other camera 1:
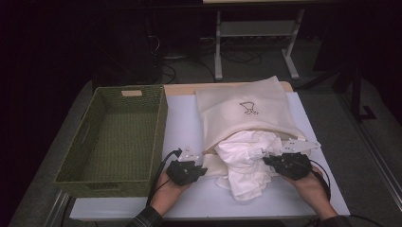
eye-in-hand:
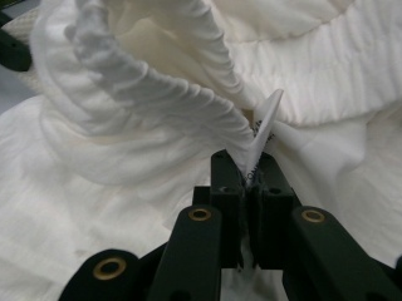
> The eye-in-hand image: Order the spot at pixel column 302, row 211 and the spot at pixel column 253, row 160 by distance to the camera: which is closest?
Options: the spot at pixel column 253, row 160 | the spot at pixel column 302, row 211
the spot at pixel column 302, row 211
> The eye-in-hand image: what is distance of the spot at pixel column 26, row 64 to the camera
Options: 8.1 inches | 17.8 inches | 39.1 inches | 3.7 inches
8.1 inches
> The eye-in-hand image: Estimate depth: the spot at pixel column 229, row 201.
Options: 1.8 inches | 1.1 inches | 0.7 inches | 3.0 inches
3.0 inches
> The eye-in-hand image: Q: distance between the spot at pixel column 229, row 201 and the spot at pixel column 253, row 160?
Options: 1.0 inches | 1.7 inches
1.0 inches
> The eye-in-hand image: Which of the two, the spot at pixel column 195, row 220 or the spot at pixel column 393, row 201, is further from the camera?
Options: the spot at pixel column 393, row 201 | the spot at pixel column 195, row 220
the spot at pixel column 393, row 201
